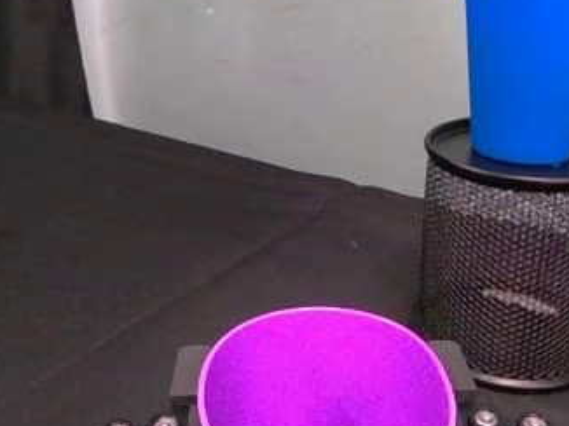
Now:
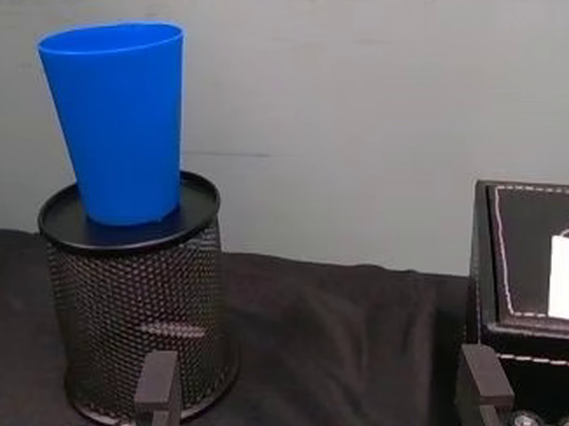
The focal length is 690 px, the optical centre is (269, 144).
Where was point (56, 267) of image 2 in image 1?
[439, 195]
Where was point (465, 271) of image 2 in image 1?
out of view
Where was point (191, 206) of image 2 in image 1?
out of view
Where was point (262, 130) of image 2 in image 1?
out of view
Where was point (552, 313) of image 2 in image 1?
out of view
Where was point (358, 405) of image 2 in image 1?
out of view
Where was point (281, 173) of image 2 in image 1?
out of view
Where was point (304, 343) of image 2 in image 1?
out of view
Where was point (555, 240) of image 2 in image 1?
out of view
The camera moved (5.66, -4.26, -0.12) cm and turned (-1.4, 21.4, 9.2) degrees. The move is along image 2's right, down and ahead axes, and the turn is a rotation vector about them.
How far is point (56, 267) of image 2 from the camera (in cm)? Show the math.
Match in image 1: (439, 195)
Lens distortion: small
With the camera's turn undone = (439, 195) rotated by (1.4, -21.4, -9.2) degrees = (183, 170)
Disparity in x = 183 − 56 = 127 px
Pixels from centre = 183 − 269 = -86 px
Depth = (focal length × move right − pixels from centre × move ahead) ÷ disparity = (690 × 5.66 − (-86) × (-0.12)) ÷ 127 = (3905.4 − 10.32) ÷ 127 = 3895.08 ÷ 127 = 30.7 cm
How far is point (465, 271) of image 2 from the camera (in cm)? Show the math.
Match in image 1: out of view, so can't triangulate
Depth ≈ 76.6 cm
